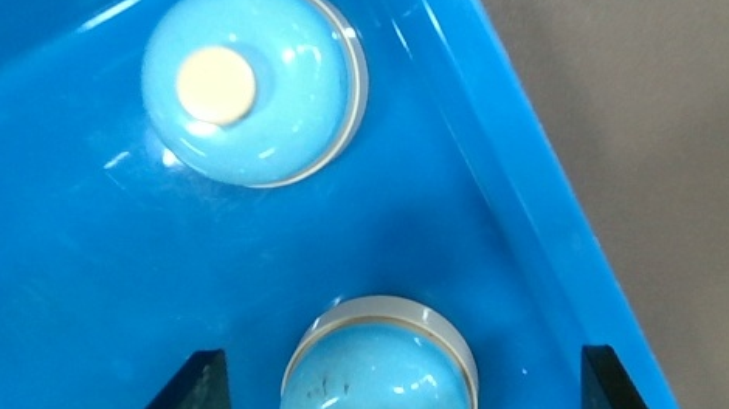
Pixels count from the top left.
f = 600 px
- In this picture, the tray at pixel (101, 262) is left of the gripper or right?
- Left, as far as I can tell.
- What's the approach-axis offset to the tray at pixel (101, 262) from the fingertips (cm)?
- 4.3 cm along the approach axis.
